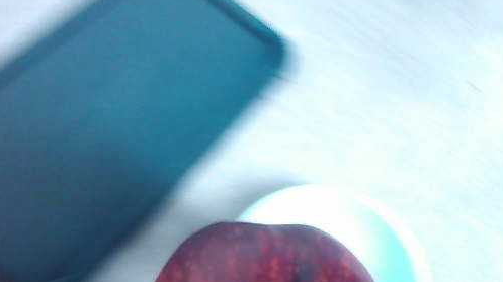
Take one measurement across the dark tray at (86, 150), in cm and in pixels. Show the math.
Real size ≈ 15.9 cm
Edge pixels: (24, 50), (167, 195)
Size in pixels = sqrt((167 - 24)^2 + (195 - 50)^2) = 204 px
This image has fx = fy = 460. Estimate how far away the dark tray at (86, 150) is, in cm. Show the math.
Depth = focal length * real size / size in pixels = 460 * 15.9 / 204 = 35.9 cm
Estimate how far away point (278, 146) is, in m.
0.35
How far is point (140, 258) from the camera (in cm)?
31.0
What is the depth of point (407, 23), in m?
0.42
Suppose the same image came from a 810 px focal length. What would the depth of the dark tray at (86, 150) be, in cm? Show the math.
Depth = focal length * real size / size in pixels = 810 * 15.9 / 204 = 63.1 cm
